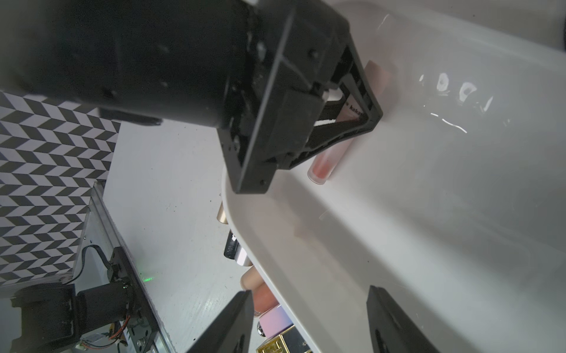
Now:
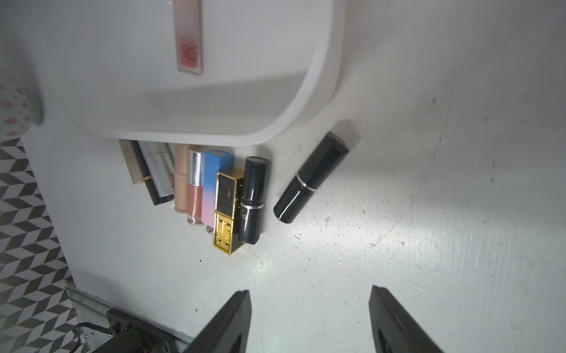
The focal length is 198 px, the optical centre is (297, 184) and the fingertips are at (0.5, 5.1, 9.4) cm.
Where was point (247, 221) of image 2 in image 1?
out of view
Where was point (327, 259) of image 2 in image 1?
out of view
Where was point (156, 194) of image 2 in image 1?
[231, 249]
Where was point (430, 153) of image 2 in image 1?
out of view
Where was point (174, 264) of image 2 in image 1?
[200, 289]
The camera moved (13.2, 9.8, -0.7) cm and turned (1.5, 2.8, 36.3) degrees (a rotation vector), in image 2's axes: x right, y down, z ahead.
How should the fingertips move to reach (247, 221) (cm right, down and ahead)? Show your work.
Match in image 1: out of view, so can't triangulate
Depth by eye ≈ 17.9 cm
Right of the camera ≈ -4.6 cm
Down from the camera ≈ 3.2 cm
From the fingertips = (right, down, depth) - fingertips = (-4.6, 3.2, 17.9) - (0.5, 5.1, 9.4) = (-5.1, -1.9, 8.5) cm
Would the fingertips close on that exact spot? no
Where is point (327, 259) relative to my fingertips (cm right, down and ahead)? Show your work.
Match in image 1: out of view, so can't triangulate
Depth by eye ≈ 17.5 cm
Right of the camera ≈ 2.7 cm
Down from the camera ≈ 6.2 cm
From the fingertips = (right, down, depth) - fingertips = (2.7, 6.2, 17.5) - (0.5, 5.1, 9.4) = (2.2, 1.1, 8.1) cm
Would the fingertips close on that exact spot? no
